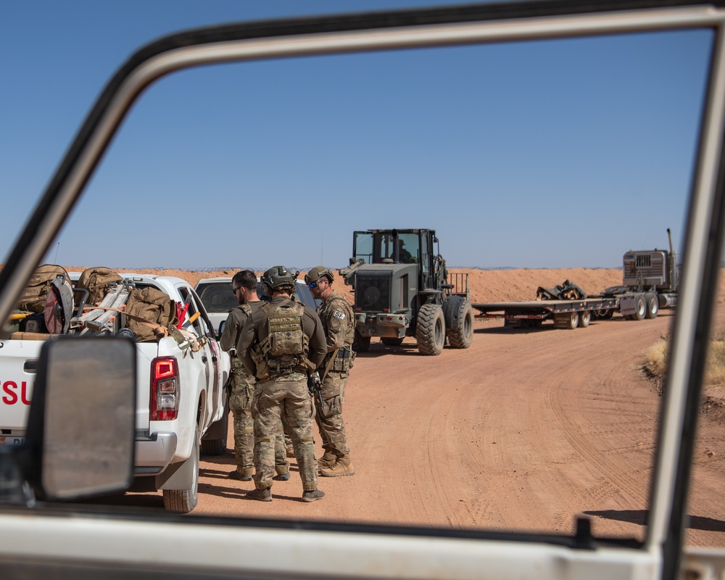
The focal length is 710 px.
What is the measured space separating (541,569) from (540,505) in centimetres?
469

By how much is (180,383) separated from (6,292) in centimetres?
344

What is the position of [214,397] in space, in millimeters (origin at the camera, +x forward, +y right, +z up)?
(6781, -1414, -1032)

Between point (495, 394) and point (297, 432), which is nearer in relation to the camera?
point (297, 432)

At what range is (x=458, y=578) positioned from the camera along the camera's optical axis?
1.37 meters

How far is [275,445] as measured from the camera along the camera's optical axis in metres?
6.77

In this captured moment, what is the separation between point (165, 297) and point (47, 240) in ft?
13.3

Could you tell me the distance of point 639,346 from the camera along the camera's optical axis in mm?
18234

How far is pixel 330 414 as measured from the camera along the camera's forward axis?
22.9 ft

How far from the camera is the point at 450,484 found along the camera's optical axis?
6426mm

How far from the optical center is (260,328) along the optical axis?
6.01m

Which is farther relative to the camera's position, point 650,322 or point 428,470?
point 650,322

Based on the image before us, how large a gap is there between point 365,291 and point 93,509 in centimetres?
1457

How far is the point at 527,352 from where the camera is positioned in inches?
680

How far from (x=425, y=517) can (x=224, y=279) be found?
554 centimetres

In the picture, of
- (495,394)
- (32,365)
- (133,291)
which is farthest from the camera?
(495,394)

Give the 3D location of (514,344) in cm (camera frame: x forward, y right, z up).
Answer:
(1927, 414, -149)

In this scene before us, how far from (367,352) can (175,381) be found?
1312 cm

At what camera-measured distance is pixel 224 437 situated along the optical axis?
311 inches

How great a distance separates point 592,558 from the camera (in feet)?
4.45

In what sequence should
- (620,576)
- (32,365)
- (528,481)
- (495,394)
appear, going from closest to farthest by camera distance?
1. (620,576)
2. (32,365)
3. (528,481)
4. (495,394)

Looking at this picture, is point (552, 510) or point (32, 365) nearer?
point (32, 365)

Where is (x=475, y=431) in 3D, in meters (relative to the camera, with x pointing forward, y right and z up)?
(8.76, 1.40, -1.75)
